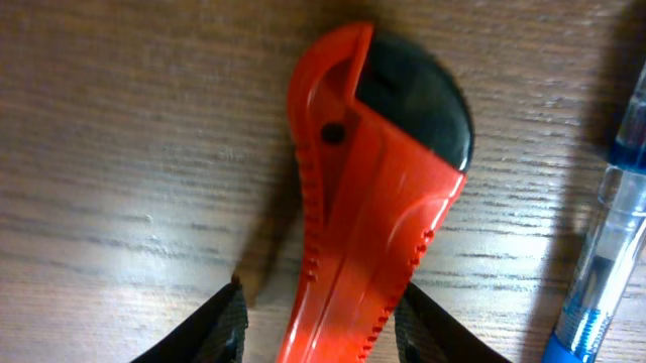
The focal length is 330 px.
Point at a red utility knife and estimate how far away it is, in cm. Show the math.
Pixel: (380, 119)
Edge pixels: (301, 192), (457, 198)
Size in the image = √((457 − 301)² + (198 − 192)²) = 156 px
Physical size ≈ 3.2 cm
Distance = focal length × physical size / size in the image = 330 × 3.2 / 156 = 6.8 cm
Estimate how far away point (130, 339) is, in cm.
10.5
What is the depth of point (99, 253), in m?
0.091
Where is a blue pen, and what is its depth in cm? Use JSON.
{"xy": [616, 238], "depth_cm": 7.7}
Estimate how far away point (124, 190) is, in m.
0.082
